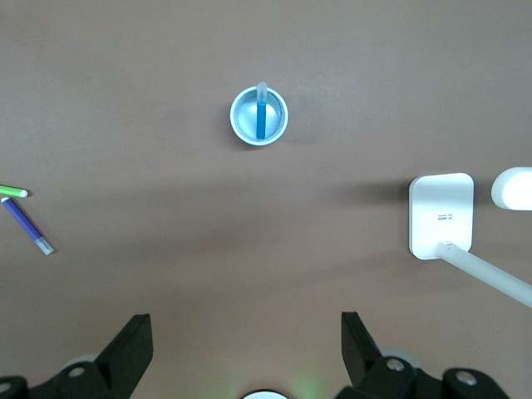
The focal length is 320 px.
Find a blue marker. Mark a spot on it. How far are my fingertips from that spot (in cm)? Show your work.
Where the fingertips would meet: pixel (246, 317), depth ≈ 16.4 cm
Blue marker: pixel (10, 204), depth ≈ 60.6 cm
Ahead = object depth - fingertip depth = 60.6 - 16.4 = 44.2 cm
Right of the fingertips ≈ -47.9 cm
Down from the fingertips ≈ -5.4 cm
Straight-line distance = √(ahead² + right² + down²) = √(44.2² + (-47.9)² + (-5.4)²) = 65.4 cm
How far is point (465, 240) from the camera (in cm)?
62.7
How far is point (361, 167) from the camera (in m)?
0.615
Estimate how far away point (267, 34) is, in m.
0.566
